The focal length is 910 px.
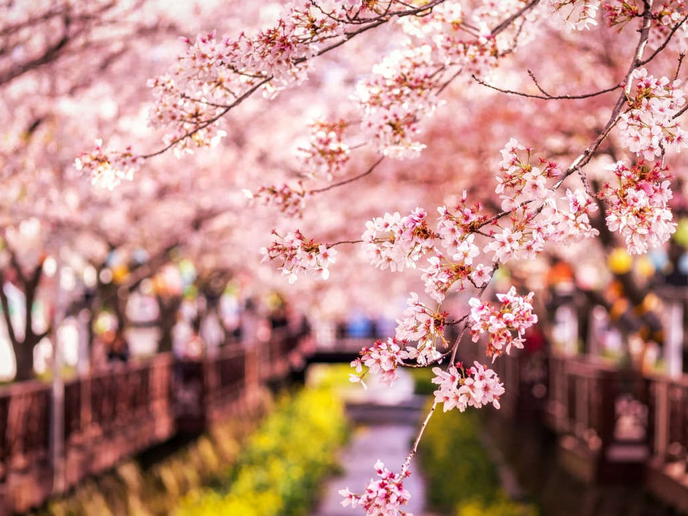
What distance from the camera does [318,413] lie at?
27898 millimetres

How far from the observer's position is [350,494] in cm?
253

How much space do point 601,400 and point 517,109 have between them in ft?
12.3

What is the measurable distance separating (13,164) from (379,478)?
8.73 metres

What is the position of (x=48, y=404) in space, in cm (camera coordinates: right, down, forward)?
(-348, 173, 1089)

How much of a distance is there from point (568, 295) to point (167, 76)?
2083 cm

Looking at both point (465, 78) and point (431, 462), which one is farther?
point (431, 462)

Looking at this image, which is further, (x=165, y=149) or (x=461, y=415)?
(x=461, y=415)

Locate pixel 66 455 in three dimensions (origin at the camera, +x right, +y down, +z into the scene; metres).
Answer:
(-3.41, 2.43, 11.35)

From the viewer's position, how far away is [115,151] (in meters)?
3.28

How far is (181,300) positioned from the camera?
70.2 feet

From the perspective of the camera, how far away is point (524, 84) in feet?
41.5

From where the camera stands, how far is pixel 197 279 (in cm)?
2141

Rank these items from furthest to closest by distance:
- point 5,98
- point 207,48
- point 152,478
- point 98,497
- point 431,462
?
point 431,462 → point 152,478 → point 98,497 → point 5,98 → point 207,48

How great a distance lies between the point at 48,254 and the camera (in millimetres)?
10749

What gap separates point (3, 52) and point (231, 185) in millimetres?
7892

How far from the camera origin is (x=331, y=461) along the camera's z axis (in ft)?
76.4

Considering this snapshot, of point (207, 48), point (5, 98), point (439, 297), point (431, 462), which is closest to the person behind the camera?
point (439, 297)

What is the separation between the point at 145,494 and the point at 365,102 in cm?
1286

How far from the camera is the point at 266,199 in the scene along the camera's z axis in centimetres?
366

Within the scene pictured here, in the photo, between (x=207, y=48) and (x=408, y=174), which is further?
(x=408, y=174)

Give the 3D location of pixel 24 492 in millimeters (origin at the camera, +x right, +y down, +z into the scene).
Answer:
(-3373, 2483, 9760)

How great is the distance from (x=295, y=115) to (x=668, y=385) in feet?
24.0
